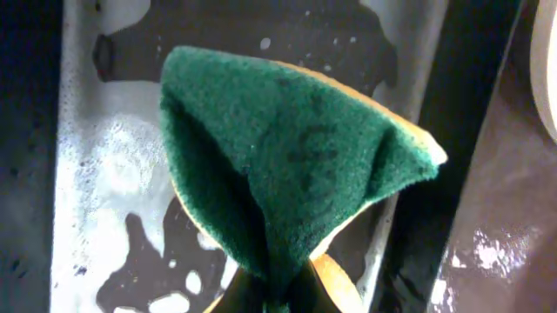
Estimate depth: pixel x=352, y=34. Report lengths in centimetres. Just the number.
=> 13.8
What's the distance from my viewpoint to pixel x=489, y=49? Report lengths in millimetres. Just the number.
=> 113
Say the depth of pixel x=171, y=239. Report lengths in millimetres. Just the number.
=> 153
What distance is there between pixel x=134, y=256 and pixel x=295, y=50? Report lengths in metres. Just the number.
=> 0.139
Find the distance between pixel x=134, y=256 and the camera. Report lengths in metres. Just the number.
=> 0.154
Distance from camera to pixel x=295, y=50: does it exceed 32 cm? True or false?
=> False.
